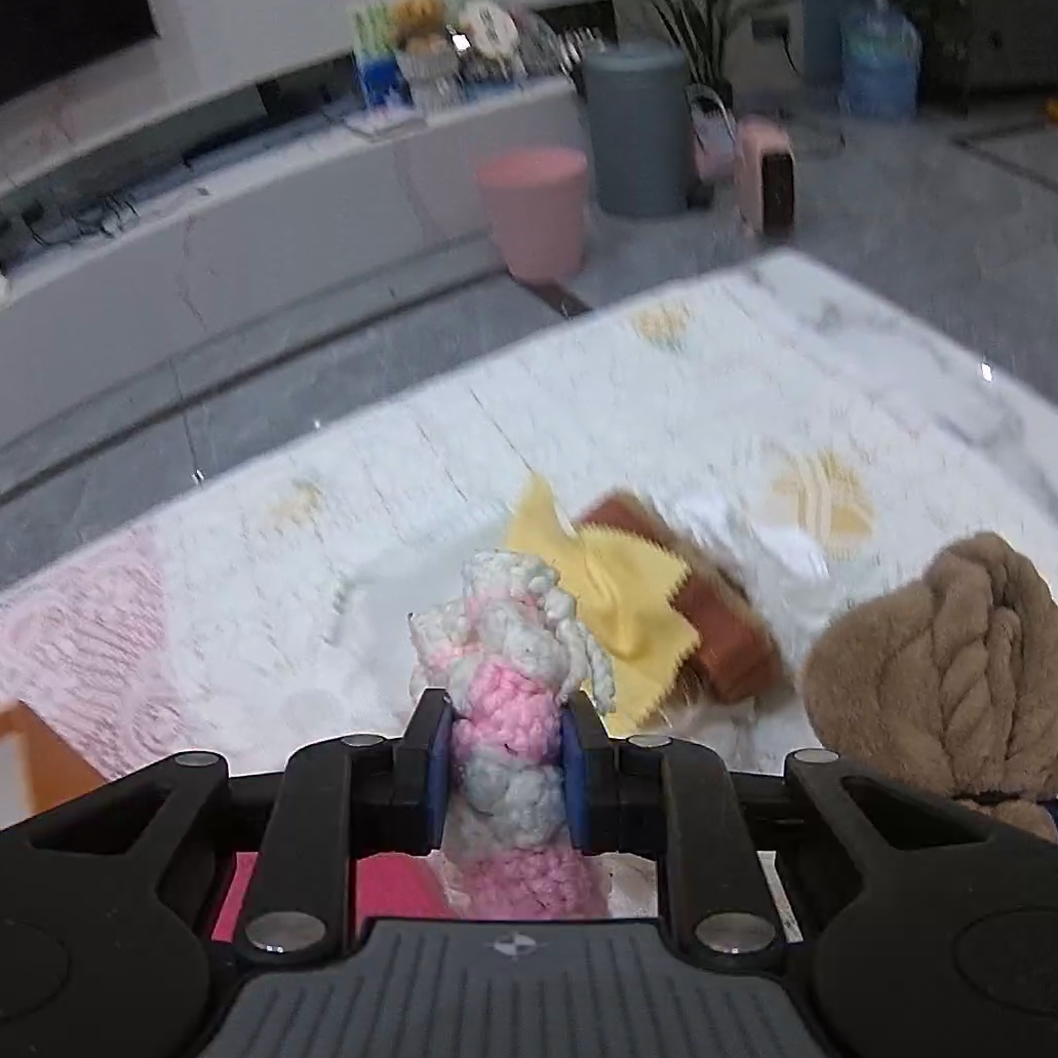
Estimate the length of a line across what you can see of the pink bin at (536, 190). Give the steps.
Physical size ≈ 18.1 cm
Edges: (487, 216), (584, 216)
Apparent size = 584 - 487 = 97 px
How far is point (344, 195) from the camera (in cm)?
146.6
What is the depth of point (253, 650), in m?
0.422
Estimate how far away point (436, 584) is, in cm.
34.8
